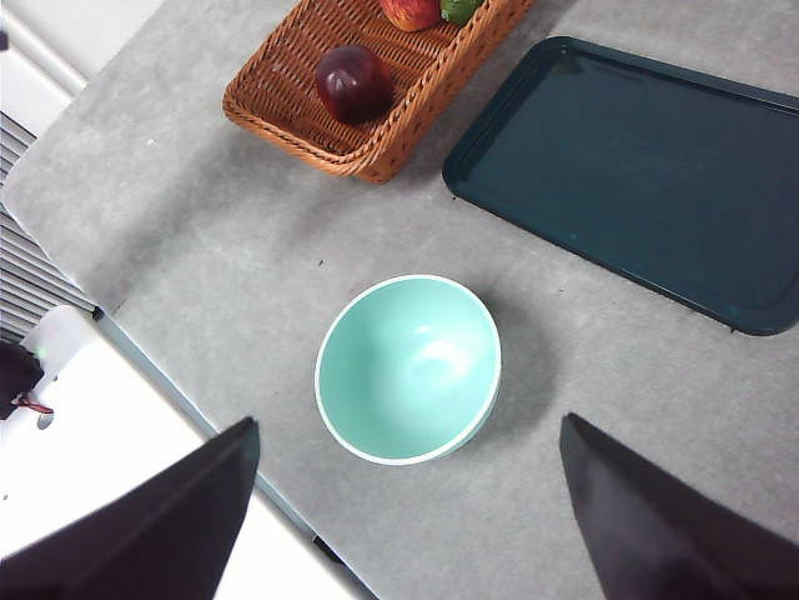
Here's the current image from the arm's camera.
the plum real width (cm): 6.1
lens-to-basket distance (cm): 42.2
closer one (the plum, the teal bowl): teal bowl
